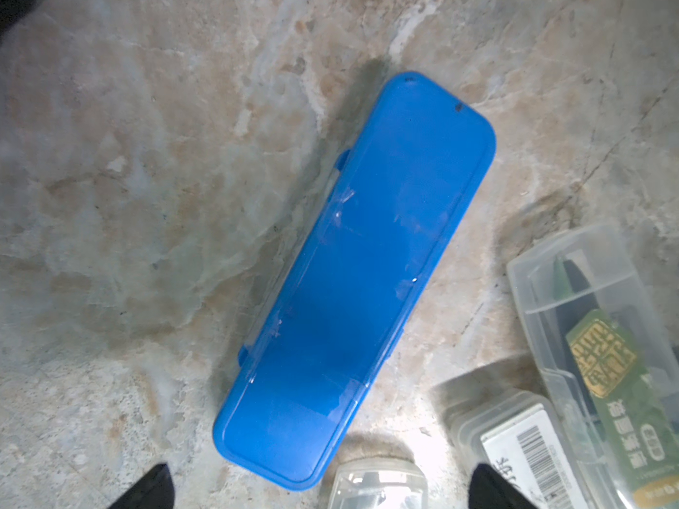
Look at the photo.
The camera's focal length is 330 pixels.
The blue plastic case at pixel (x=355, y=280) — how long is it?
=> 16.8 cm
Is the blue plastic case at pixel (x=355, y=280)'s width under 2 cm? (Y/N)
=> N
From where this photo was taken, how far away is the blue plastic case at pixel (x=355, y=280)?
=> 13.6 cm
